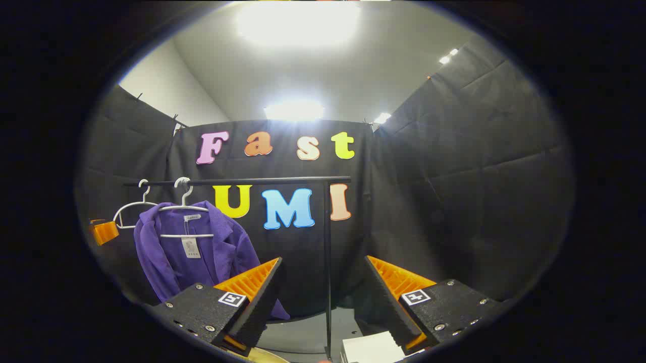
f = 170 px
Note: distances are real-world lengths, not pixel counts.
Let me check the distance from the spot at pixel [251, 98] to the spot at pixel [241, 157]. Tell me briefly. 1939 mm or so.
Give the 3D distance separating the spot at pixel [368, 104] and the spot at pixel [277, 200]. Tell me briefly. 2576 mm or so.
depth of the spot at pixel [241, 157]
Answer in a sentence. It's about 1090 mm away.
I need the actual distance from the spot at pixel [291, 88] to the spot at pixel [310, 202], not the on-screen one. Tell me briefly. Close to 2177 mm.
